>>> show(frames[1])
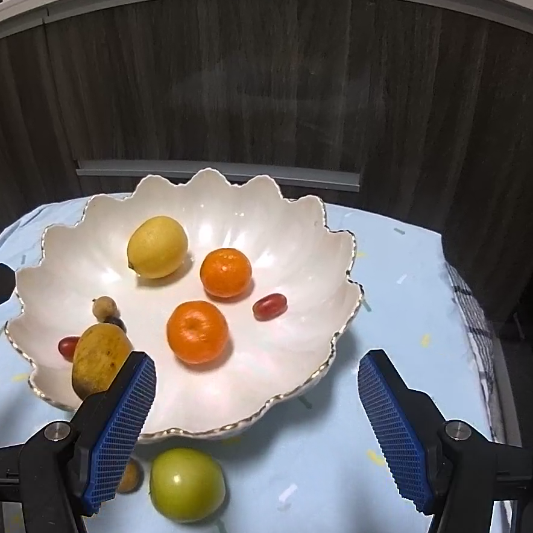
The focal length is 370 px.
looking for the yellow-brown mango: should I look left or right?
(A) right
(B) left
B

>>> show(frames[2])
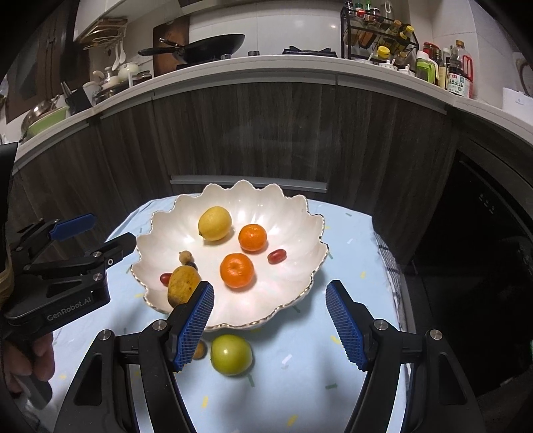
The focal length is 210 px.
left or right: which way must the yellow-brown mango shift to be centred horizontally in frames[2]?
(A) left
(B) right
B

